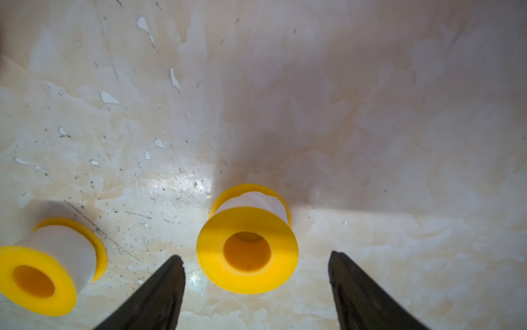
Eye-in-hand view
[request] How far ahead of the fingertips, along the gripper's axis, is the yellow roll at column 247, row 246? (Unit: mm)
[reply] 21 millimetres.
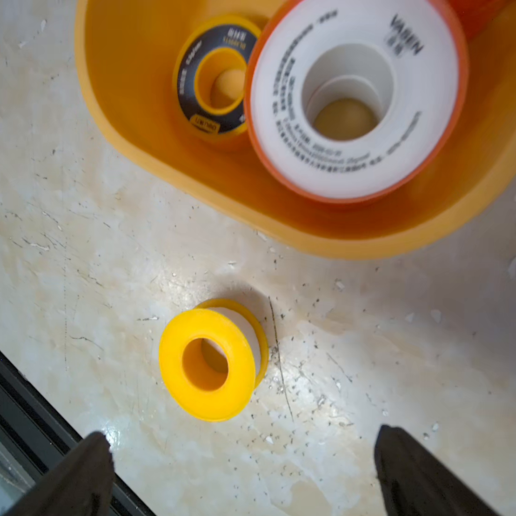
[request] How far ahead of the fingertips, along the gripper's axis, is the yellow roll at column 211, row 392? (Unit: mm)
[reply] 60 millimetres.
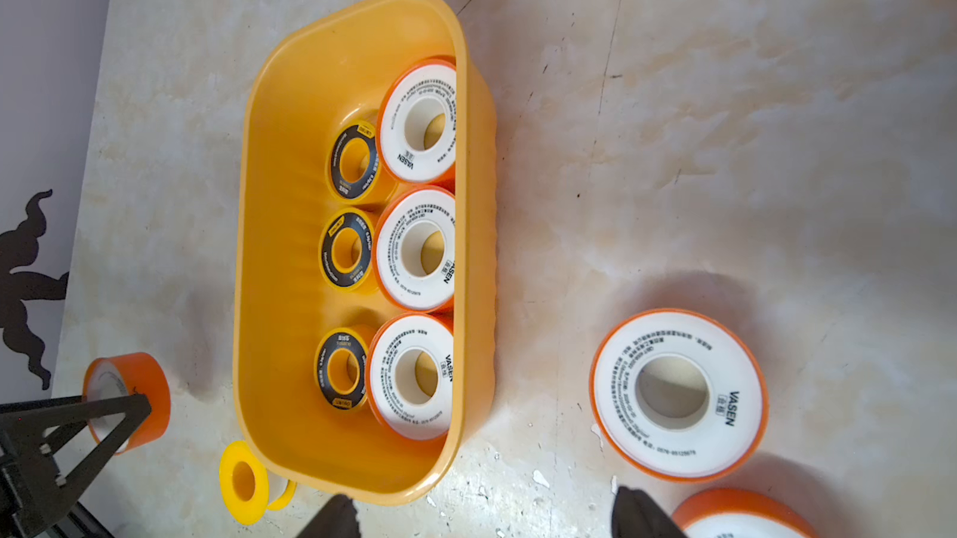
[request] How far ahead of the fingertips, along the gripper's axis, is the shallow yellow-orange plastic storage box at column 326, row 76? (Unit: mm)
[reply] 239 millimetres.
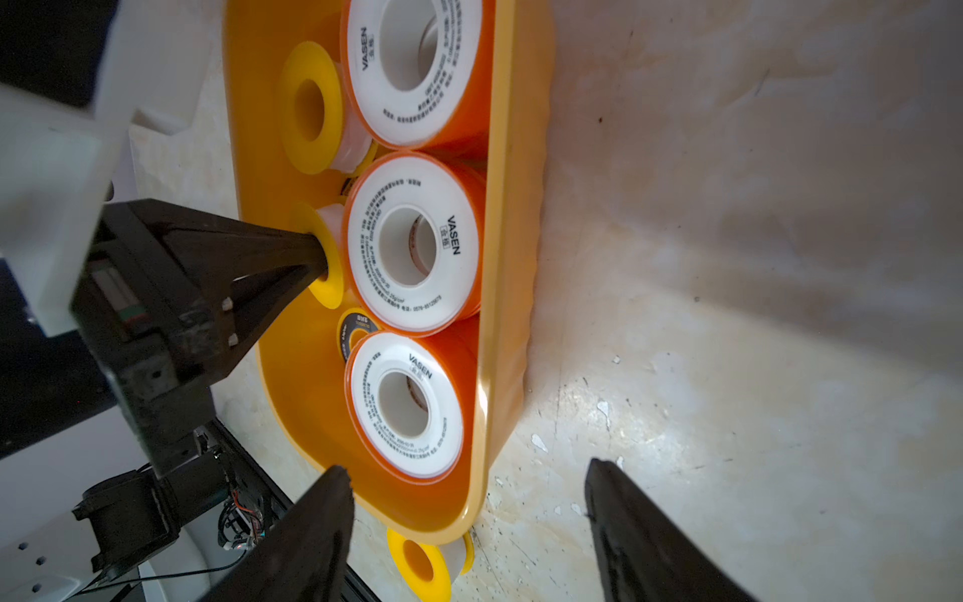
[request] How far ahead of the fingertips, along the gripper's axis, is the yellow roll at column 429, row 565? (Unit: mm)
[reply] 65 millimetres.
